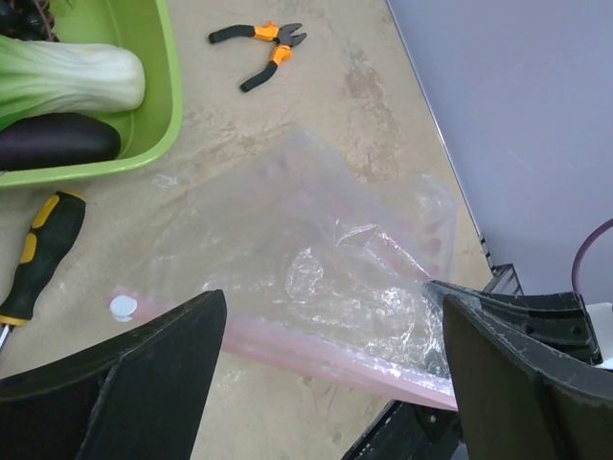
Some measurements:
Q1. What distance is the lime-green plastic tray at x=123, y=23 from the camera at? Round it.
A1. 36 centimetres.

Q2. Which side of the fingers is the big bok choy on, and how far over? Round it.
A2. Left 20 centimetres.

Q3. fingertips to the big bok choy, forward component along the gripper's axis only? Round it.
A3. 15 centimetres.

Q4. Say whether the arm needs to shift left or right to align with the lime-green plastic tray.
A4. Left.

